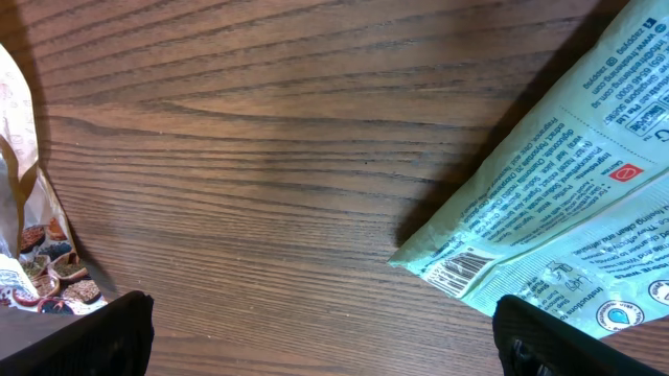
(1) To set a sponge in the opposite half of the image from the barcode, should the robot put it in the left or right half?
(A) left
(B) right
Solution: A
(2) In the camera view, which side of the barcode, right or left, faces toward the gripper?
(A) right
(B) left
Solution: B
